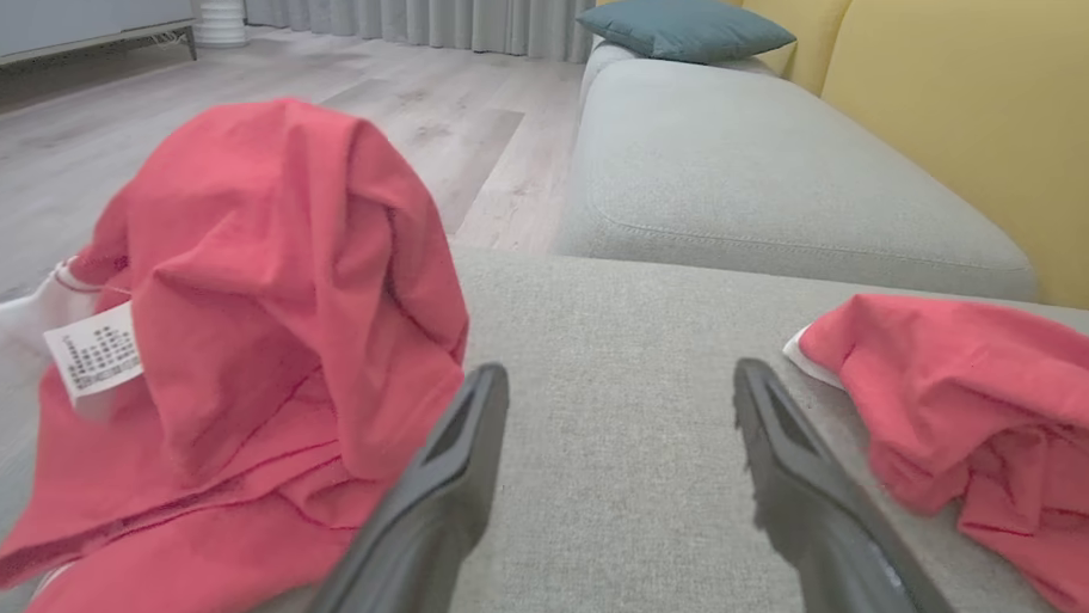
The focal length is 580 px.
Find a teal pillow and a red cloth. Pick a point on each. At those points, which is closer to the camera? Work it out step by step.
Teal pillow: at (694, 30), depth ≈ 155.5 cm
Red cloth: at (269, 241), depth ≈ 18.6 cm
Comparison: 18.6 < 155.5
Answer: red cloth
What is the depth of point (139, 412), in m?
0.204
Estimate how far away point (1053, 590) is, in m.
0.220
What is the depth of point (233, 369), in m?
0.187
